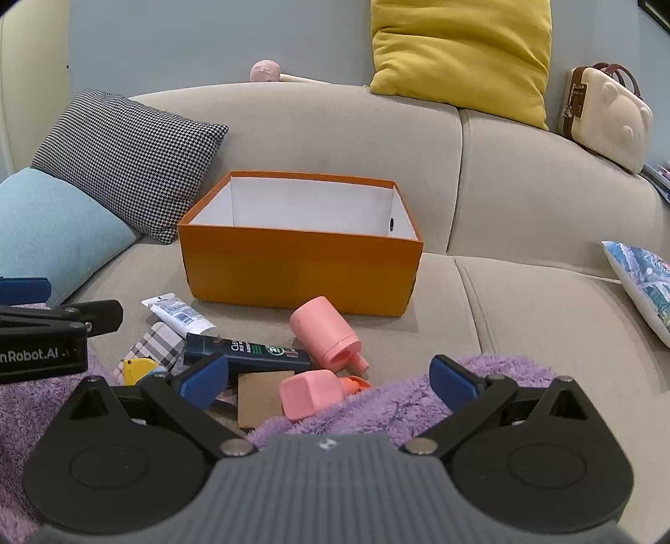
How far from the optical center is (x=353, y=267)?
0.349m

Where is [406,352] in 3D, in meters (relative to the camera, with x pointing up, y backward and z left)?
(-0.085, -0.359, -0.093)

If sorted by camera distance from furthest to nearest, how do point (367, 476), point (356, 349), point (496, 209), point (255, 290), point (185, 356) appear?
point (496, 209) > point (255, 290) > point (356, 349) > point (185, 356) > point (367, 476)

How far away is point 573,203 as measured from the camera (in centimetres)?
51.0

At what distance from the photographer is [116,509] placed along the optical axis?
0.032m

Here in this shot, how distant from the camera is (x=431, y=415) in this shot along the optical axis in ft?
0.596

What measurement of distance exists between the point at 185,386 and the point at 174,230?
48.7cm

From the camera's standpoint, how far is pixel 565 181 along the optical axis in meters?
0.503

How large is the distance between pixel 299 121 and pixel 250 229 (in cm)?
30.7

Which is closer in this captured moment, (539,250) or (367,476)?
(367,476)

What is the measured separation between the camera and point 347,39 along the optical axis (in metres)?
0.544

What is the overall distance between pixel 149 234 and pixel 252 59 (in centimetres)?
45.9

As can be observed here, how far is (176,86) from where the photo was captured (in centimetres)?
61.3

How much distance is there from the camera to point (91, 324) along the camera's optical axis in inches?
4.66

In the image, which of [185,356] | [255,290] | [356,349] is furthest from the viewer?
[255,290]

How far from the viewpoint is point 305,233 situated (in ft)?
1.062

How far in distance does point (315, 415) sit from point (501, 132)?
597mm

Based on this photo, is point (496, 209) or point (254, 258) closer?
point (254, 258)

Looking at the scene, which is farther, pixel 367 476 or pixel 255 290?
pixel 255 290

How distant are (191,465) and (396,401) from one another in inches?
6.79

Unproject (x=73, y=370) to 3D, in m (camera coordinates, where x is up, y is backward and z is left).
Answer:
(-0.039, -0.100, 0.112)

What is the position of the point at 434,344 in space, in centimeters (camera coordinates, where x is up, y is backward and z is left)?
(-7.9, -37.1, -13.2)

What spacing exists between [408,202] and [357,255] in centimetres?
26.9
